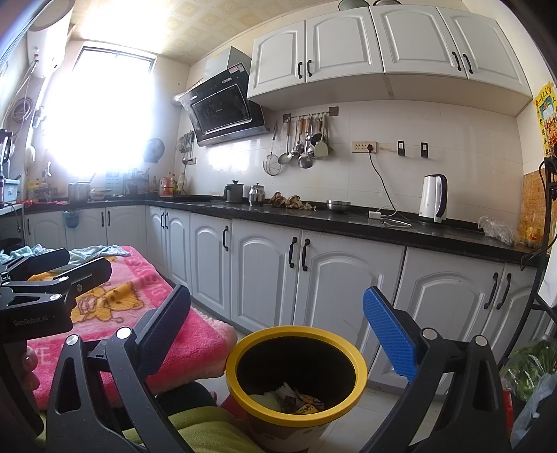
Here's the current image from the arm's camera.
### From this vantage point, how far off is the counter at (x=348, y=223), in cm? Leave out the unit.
69.1

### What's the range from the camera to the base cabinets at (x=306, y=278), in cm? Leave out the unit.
82.8

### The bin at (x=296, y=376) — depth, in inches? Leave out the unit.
18.2

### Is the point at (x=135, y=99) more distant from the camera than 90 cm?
yep

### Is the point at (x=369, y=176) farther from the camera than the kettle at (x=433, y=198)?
yep

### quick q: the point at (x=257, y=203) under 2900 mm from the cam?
yep

